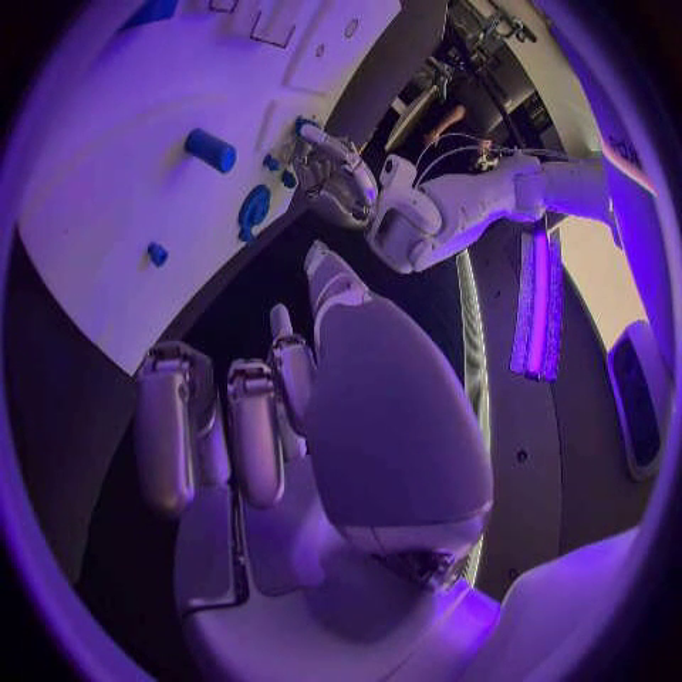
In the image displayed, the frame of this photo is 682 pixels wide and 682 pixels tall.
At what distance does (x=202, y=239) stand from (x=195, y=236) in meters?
0.017

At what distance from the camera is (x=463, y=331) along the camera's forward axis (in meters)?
1.758

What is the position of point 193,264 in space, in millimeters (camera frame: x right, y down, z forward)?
(-177, -77, 193)

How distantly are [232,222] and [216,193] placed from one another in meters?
0.069

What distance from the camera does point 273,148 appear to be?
189 millimetres

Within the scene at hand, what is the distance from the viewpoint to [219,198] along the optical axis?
0.165 m

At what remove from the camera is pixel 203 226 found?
17.0 centimetres

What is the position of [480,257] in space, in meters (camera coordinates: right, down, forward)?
(1.908, -0.878, 1.992)

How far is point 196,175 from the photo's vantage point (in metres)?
0.113

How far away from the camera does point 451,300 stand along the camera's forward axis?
1813mm

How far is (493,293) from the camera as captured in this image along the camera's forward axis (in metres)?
1.619

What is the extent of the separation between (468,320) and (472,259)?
0.901 meters

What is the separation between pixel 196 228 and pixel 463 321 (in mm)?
2280

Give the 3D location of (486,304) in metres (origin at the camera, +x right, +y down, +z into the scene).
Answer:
(1.605, -0.311, 1.645)

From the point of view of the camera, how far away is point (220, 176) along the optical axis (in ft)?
0.471

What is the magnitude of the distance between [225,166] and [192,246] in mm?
123

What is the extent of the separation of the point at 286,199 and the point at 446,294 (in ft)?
6.306

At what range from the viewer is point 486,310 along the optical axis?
5.312 ft
